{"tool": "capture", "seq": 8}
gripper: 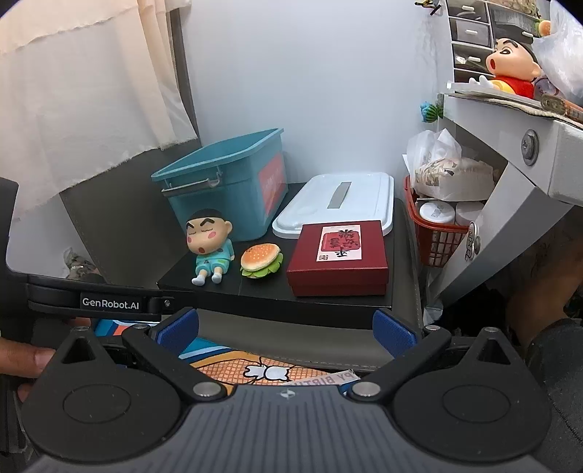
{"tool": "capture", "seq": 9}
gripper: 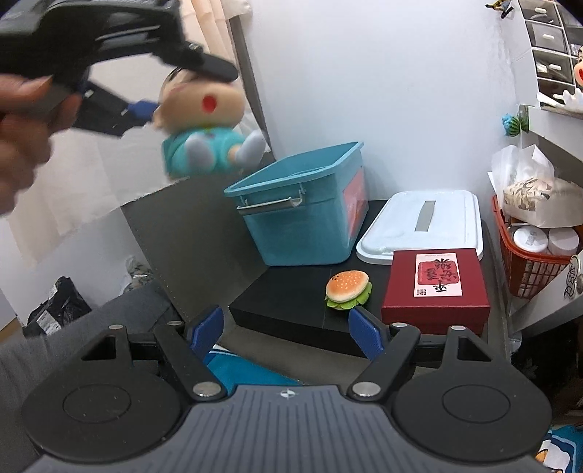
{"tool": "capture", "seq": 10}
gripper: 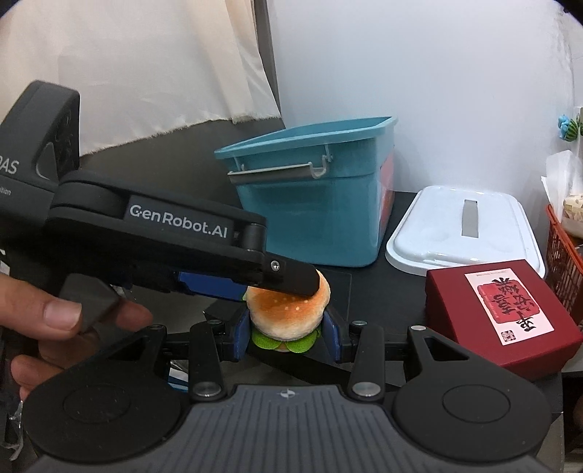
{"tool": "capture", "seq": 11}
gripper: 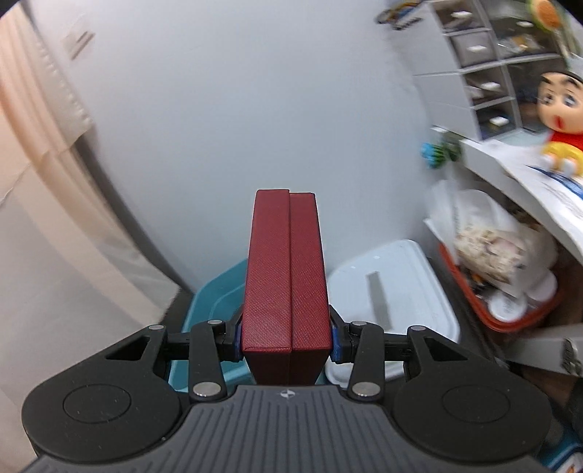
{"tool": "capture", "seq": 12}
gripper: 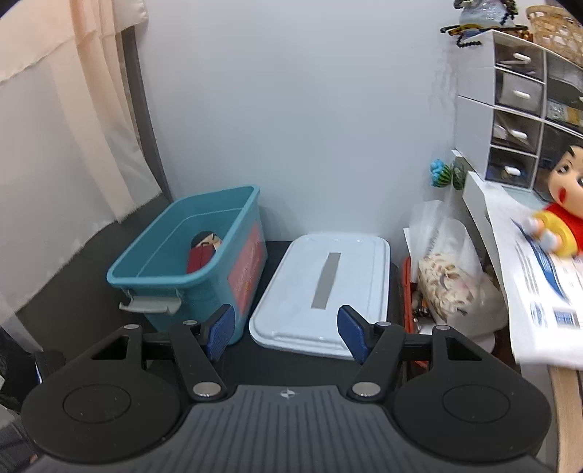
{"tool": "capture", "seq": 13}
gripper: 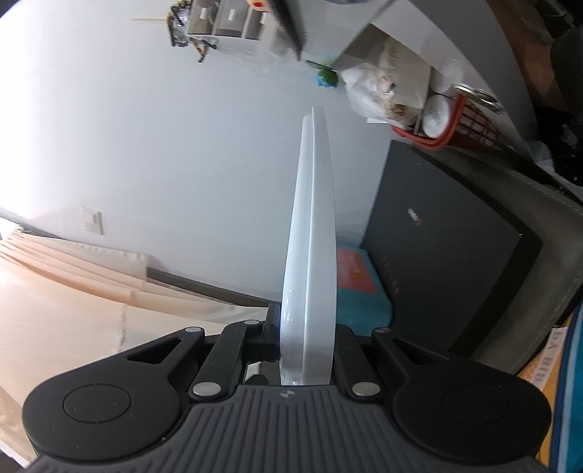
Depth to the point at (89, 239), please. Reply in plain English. That's 29.1 inches.
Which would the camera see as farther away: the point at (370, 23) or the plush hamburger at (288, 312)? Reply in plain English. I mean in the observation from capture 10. That would be the point at (370, 23).
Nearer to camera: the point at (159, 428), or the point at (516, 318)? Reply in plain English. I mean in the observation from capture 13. The point at (159, 428) is closer.
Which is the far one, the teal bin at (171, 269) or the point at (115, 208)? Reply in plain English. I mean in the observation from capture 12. the teal bin at (171, 269)
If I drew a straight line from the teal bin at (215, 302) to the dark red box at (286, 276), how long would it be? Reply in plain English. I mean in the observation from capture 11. Estimated: 17.3 inches.
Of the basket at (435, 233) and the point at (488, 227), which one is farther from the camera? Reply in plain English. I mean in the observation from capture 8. The basket at (435, 233), it's more distant.
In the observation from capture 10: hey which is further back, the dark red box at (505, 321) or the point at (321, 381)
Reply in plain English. That would be the point at (321, 381).
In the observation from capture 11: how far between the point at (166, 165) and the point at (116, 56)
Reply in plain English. Around 10.7 inches, point to point.
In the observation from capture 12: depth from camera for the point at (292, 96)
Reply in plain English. Maybe 16.5 inches.
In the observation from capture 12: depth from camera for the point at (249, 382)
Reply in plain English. About 13.1 inches.
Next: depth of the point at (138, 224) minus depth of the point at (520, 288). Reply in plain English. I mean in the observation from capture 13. 20.1 inches, approximately.
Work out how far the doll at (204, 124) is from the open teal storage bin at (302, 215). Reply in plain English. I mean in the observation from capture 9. About 10.0 inches.
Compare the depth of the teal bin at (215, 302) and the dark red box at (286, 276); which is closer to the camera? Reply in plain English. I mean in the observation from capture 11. The dark red box, it seems.
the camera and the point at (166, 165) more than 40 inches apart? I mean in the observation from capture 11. no
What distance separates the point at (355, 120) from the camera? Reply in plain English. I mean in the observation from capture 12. It's about 16.1 inches away.
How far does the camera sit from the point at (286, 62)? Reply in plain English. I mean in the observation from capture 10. The camera is 19.8 inches from the point at (286, 62).
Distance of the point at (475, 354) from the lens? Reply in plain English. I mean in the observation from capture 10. Estimated at 2.5 inches.
